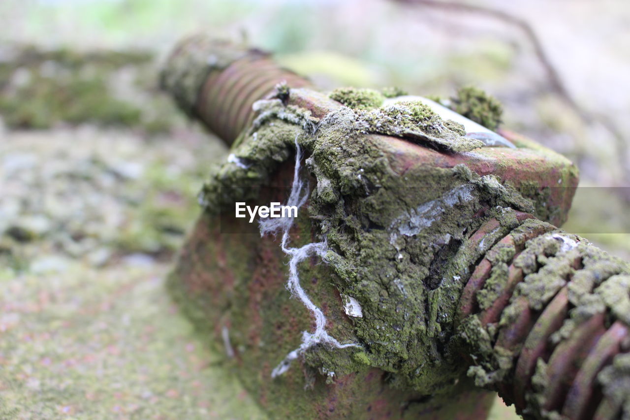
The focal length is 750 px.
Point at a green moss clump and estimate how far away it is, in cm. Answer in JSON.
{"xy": [415, 126], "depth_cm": 21.5}
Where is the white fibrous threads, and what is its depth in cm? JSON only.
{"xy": [294, 269], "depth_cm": 22.9}
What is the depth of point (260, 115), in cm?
25.0
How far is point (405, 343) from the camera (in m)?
0.213
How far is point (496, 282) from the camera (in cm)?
20.1
